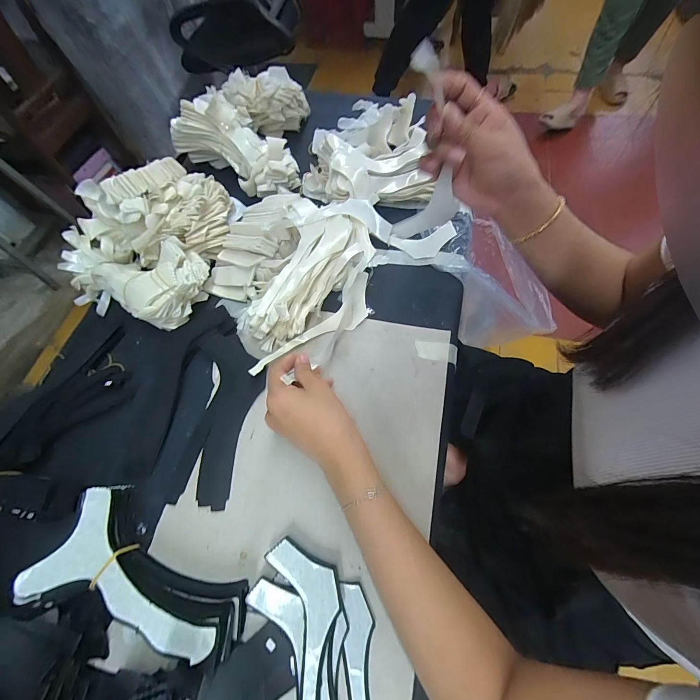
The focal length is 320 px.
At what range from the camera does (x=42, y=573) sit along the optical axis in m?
0.281

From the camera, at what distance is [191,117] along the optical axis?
0.485 m

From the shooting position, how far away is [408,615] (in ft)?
0.749

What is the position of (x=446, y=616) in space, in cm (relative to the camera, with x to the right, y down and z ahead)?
(6.8, 18.8, 22.6)

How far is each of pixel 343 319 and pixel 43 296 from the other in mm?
1710

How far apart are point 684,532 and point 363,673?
0.875ft

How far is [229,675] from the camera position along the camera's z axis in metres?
0.260

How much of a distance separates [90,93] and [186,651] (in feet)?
5.899

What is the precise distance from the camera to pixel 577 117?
1605 mm

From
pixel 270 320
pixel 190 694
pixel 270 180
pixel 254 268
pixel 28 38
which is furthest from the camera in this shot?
pixel 28 38

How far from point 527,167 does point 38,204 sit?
198.4 centimetres

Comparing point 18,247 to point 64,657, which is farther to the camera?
point 18,247

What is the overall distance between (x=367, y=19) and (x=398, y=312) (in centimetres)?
263.5

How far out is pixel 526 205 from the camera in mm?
309

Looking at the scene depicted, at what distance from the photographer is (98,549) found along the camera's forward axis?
29.0 centimetres

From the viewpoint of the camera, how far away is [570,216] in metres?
0.327

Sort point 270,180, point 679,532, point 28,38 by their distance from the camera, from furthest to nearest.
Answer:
point 28,38
point 270,180
point 679,532

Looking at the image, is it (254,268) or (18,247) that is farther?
(18,247)

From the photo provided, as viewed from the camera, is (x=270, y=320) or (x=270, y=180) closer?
(x=270, y=320)

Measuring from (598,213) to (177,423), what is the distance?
91.56 inches

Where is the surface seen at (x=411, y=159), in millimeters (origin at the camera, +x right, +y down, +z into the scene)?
(89, -276, 464)

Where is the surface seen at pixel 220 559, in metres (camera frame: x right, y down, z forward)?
(-0.127, 0.205, 0.314)

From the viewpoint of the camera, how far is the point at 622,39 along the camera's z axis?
1401mm
